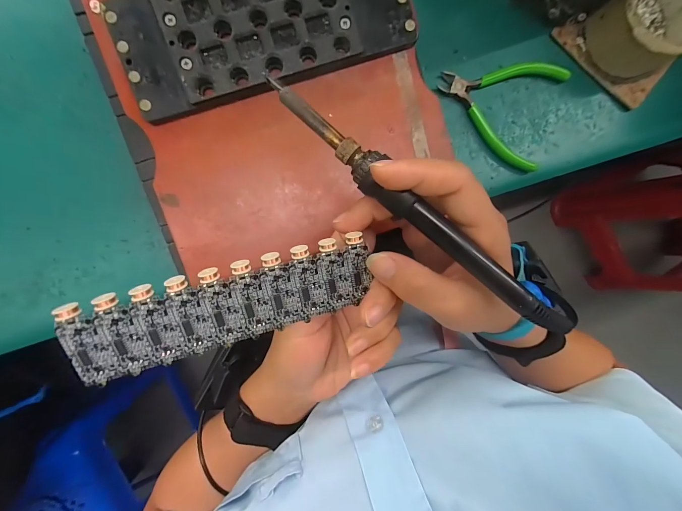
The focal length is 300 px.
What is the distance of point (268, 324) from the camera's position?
0.172m

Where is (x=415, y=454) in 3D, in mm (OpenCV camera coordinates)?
(48, 127, 193)

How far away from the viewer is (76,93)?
248 millimetres

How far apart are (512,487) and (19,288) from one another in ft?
1.314

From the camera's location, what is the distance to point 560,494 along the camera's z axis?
6.14 inches

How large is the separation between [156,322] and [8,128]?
242mm

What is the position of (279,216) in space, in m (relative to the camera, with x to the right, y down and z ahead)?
(-0.048, -0.031, 0.237)

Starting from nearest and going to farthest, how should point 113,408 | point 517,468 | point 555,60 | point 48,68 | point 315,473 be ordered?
1. point 517,468
2. point 315,473
3. point 48,68
4. point 555,60
5. point 113,408

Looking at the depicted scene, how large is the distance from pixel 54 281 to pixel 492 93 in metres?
0.425

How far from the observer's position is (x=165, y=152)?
0.226 meters

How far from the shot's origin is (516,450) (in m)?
0.172

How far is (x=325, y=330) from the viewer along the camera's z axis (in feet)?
0.636

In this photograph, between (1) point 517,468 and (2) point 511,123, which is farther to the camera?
(2) point 511,123

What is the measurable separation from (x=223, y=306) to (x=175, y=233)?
0.106 meters

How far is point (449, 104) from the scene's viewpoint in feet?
0.913

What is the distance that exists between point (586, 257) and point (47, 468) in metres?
1.522

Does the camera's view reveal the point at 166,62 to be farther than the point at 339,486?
Yes

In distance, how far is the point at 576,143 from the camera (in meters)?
0.291

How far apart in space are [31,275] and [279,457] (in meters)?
0.261

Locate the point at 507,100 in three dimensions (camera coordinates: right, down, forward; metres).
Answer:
(0.155, -0.145, 0.282)

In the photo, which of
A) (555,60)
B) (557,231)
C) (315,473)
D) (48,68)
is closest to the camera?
(315,473)

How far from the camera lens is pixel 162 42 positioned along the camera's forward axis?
0.684 ft

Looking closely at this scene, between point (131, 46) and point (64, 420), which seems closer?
point (131, 46)
